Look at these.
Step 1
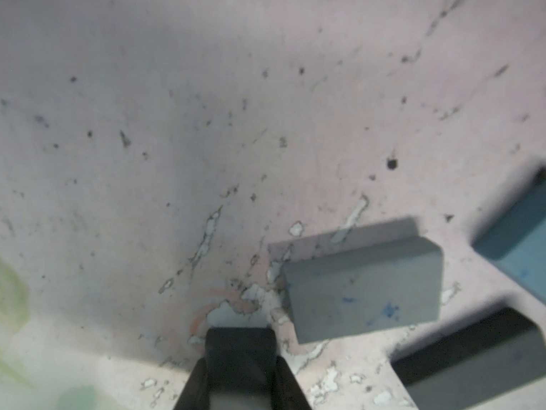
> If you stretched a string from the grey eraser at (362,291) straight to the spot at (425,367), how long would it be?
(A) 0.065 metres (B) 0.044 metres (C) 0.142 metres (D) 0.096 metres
B
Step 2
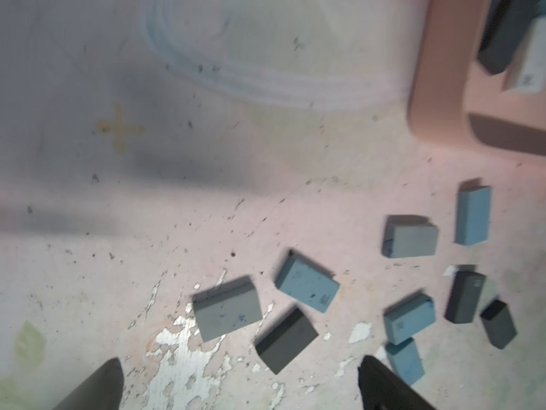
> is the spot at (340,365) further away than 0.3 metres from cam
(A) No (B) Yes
A
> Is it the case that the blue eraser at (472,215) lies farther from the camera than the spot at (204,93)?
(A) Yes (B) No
A
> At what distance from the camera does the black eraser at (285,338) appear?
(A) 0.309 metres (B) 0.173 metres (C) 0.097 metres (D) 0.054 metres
B
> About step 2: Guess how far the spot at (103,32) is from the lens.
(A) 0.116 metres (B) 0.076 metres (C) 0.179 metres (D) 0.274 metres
A
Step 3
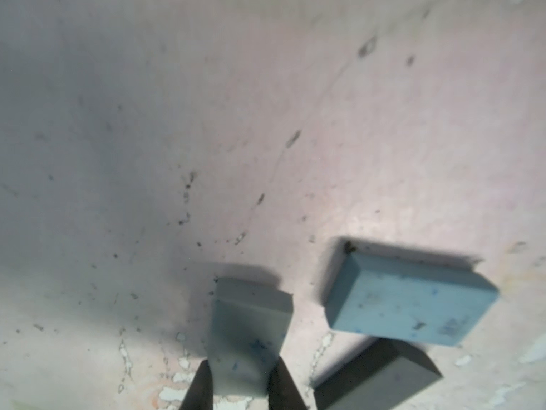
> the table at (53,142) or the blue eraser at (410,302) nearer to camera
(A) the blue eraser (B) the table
B
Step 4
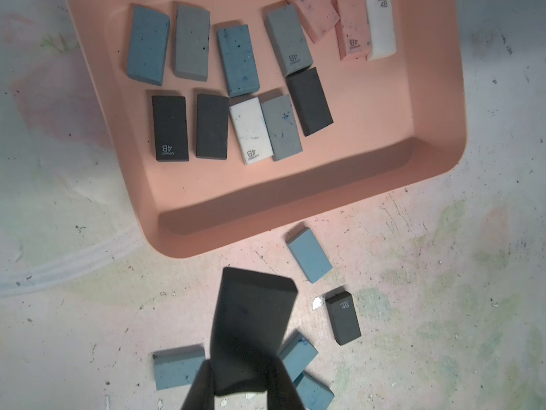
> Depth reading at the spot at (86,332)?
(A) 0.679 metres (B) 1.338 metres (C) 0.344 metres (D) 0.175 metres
D
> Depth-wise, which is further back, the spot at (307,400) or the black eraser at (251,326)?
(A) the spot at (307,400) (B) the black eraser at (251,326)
A
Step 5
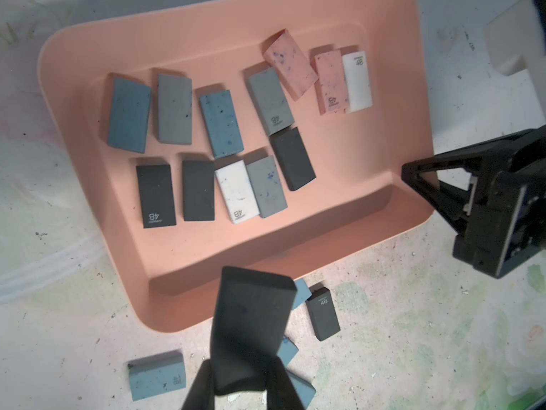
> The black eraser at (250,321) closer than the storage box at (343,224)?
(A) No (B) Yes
B
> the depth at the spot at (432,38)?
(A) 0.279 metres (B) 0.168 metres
A
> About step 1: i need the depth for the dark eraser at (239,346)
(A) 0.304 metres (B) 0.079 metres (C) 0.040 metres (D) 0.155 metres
B
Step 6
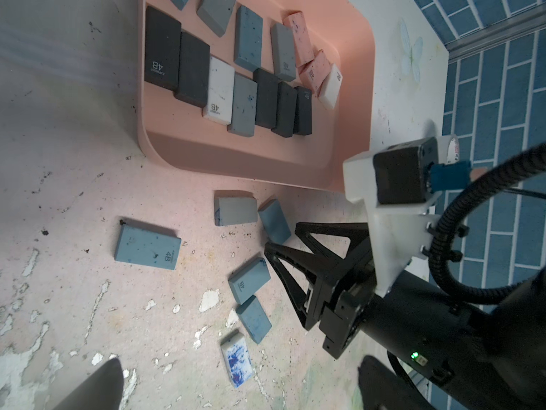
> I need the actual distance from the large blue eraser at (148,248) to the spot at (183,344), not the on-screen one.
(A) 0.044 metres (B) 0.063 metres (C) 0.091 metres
C
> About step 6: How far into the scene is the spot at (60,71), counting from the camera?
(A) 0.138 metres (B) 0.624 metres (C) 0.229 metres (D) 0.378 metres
A
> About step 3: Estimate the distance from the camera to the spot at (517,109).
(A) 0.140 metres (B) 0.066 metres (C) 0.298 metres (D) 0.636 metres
B
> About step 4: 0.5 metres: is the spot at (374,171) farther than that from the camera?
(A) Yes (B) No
B
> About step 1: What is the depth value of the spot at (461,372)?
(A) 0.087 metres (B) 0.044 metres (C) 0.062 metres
A
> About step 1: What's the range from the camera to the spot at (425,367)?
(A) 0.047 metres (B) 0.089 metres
B
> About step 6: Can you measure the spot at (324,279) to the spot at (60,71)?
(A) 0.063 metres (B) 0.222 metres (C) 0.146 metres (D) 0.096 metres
B
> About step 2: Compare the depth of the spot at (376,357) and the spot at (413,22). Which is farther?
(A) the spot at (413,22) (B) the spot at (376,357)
B
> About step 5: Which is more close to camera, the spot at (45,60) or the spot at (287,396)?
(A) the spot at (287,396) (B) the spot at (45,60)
A
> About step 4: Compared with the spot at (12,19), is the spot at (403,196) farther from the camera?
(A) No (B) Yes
B
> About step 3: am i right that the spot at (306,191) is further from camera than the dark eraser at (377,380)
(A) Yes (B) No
B
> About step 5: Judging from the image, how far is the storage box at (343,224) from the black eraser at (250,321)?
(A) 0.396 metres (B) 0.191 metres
B
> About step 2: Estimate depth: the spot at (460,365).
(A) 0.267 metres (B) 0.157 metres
A
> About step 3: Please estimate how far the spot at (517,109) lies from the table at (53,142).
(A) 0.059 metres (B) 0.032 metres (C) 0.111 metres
C
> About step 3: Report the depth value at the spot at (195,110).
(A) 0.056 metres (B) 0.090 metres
A
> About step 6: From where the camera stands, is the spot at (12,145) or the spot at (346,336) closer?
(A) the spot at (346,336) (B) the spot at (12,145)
B
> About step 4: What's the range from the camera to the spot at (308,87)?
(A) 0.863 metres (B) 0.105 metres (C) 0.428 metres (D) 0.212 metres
D
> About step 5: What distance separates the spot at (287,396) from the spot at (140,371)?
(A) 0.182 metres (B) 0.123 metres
A
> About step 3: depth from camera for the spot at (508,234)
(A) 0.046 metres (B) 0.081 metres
B
